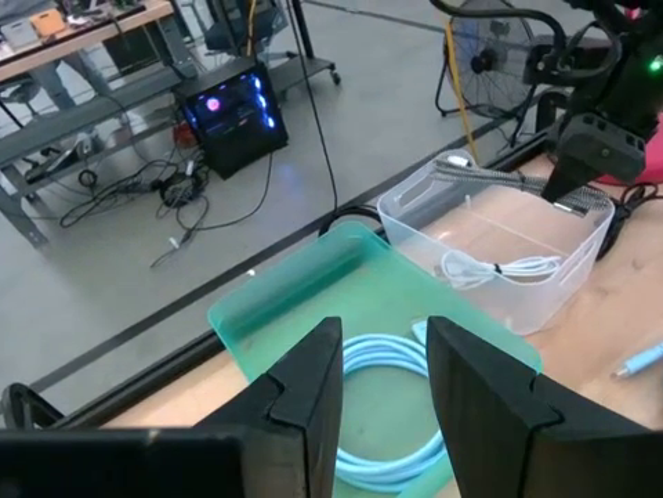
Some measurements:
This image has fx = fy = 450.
distance camera the surface at column 189, row 80
[centimetres] A rough figure will do. Write numbers in words.
Two hundred sixty-two centimetres

Give me the depth of the surface at column 42, row 134. [centimetres] A rough figure will do. Write numbers in words.
Two hundred forty-three centimetres

Find the depth of the surface at column 185, row 58. [centimetres] A rough figure will do. Write numbers in words.
Two hundred sixty-eight centimetres

